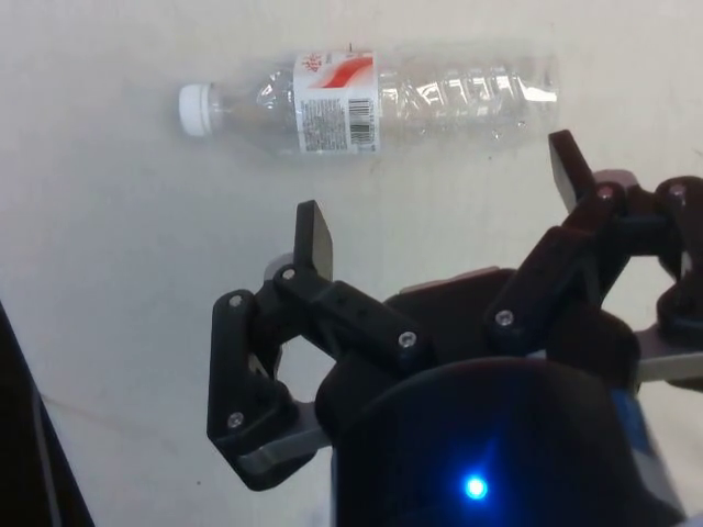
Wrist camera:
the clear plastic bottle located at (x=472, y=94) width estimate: 5 centimetres
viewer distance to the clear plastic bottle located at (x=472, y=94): 38 centimetres
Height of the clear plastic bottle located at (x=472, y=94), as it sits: 7 centimetres
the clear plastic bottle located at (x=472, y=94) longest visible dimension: 23 centimetres
